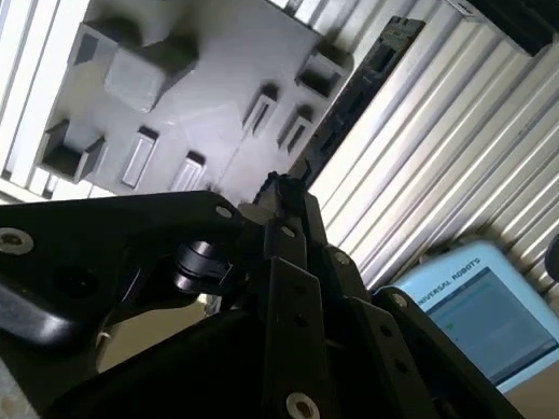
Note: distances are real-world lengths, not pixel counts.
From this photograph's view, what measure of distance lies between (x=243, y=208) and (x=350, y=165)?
29.0cm

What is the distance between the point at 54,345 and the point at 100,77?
345mm

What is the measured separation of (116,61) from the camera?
224 millimetres

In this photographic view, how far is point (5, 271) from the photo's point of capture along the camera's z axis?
64 millimetres

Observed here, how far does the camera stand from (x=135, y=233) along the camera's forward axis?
0.086 metres

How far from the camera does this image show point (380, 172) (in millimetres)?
409

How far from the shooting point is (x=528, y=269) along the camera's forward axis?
1.528ft

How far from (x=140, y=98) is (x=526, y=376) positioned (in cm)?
51.2

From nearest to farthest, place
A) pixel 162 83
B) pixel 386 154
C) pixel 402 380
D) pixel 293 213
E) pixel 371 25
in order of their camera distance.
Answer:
pixel 402 380, pixel 293 213, pixel 162 83, pixel 371 25, pixel 386 154

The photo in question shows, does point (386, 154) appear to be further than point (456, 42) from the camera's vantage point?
Yes

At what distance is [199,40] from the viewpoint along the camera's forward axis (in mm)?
349

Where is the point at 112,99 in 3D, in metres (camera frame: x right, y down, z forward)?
(-0.144, -0.095, 0.368)

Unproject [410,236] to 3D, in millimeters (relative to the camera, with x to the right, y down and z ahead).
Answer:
(136, 28, 442)

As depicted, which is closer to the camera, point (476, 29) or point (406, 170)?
point (476, 29)

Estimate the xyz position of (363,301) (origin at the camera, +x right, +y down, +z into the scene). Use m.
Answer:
(0.020, 0.022, 0.103)

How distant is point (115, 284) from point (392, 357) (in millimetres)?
53

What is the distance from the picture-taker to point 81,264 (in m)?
0.073

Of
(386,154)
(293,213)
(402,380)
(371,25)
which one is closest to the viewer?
(402,380)

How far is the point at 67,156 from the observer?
1.235 ft

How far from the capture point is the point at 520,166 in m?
0.410

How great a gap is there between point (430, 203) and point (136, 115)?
0.952 feet

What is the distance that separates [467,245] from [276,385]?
1.303ft

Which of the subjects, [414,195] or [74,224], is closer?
[74,224]
